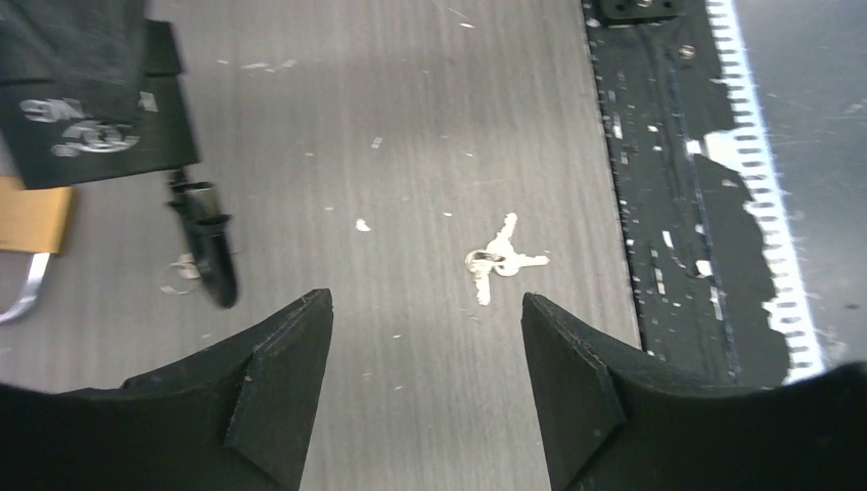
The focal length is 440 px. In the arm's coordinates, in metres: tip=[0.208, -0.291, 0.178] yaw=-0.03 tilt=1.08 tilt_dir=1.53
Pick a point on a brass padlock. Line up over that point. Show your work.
Brass padlock: at (34, 210)
Where the gripper would land: (422, 322)
Gap right in the picture ≈ -0.266 m
Gap up in the picture ≈ 0.072 m
Picture right, in the arm's axes = (cos(yaw), sin(yaw)) = (cos(-0.03), sin(-0.03)) = (1.000, -0.030)
Picture up, in the arm's axes = (-sin(yaw), cos(yaw)) = (0.030, 1.000)
Move = gap right × picture right + gap up × picture up = -0.266 × (1.000, -0.030) + 0.072 × (0.030, 1.000) = (-0.264, 0.080) m
Target = tip + move = (0.208, -0.291) + (-0.264, 0.080) = (-0.056, -0.211) m
Distance to move = √((-0.264)² + 0.080²) = 0.276 m
Lined up already (within 0.02 m)? 0.276 ≥ 0.02, so no
